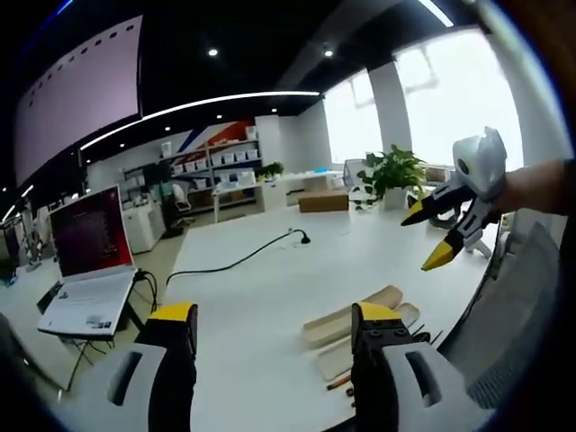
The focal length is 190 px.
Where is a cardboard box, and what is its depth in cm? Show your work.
Location: (327, 200)
Endpoints: (299, 201), (348, 201)
Size in the image = 348 - 299 = 49 px
Physical size ~ 29.9 cm
Depth = focal length * physical size / size in the image = 190 * 29.9 / 49 = 115.9 cm
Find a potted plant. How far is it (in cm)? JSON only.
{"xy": [394, 171], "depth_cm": 92.4}
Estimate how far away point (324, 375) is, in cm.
22.7
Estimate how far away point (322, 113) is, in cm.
440.8
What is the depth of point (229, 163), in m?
5.121
